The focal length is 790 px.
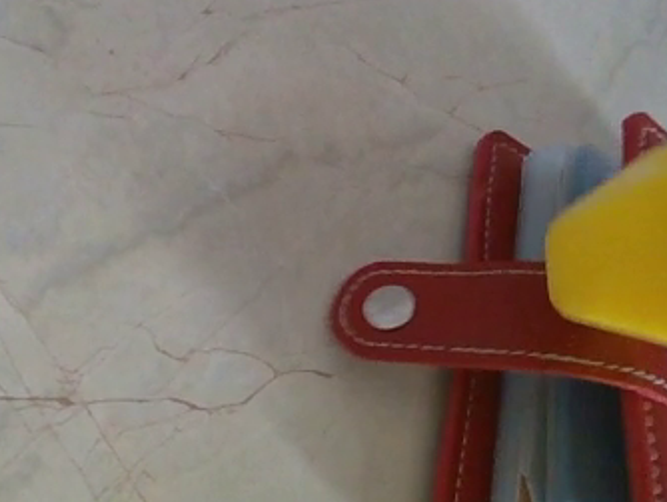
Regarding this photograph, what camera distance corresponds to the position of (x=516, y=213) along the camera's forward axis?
185mm

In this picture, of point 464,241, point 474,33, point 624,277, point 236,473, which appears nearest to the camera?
point 624,277

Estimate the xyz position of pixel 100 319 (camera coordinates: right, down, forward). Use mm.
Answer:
(-42, 12, 137)

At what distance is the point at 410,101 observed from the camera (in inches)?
7.51

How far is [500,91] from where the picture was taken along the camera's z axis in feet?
0.679

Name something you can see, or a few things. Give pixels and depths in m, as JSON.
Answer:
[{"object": "card holder", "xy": [658, 479], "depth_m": 0.127}]

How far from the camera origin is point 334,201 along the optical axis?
0.560 feet

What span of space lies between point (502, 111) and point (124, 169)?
10.2 centimetres

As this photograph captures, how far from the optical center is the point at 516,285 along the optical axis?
146mm

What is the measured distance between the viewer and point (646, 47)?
9.65 inches

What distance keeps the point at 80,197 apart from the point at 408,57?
3.60 inches

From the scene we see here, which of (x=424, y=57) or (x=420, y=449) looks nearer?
(x=420, y=449)

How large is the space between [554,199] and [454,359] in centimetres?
5.3

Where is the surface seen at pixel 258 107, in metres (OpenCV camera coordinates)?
(-0.016, -0.031, 0.169)

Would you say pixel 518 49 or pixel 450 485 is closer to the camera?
pixel 450 485

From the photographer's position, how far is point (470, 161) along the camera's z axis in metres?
0.194

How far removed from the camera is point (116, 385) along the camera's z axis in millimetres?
135
